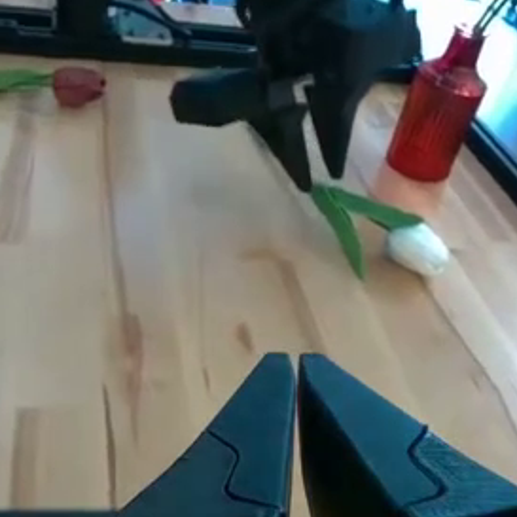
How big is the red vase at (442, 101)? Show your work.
True size ~ 12.1 cm
Opposite edges: (412, 176), (469, 34)
Size in pixels = sqrt((469 - 412)**2 + (176 - 34)**2) = 153 px
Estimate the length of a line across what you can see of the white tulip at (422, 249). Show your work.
True size ~ 4.5 cm
Opposite edges: (391, 231), (446, 264)
Size in pixels = sqrt((446 - 391)**2 + (264 - 231)**2) = 64 px
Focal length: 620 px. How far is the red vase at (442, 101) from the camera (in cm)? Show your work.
Depth = focal length * true size / size in pixels = 620 * 12.1 / 153 = 49.0 cm
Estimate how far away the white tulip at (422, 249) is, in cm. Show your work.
Depth = focal length * true size / size in pixels = 620 * 4.5 / 64 = 43.6 cm
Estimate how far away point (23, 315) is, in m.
0.352
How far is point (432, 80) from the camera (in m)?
0.500
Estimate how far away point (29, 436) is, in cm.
29.8
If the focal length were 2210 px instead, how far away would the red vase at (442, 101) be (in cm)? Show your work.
Depth = focal length * true size / size in pixels = 2210 * 12.1 / 153 = 174.8 cm
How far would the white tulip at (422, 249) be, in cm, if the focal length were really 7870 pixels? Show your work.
Depth = focal length * true size / size in pixels = 7870 * 4.5 / 64 = 553.4 cm
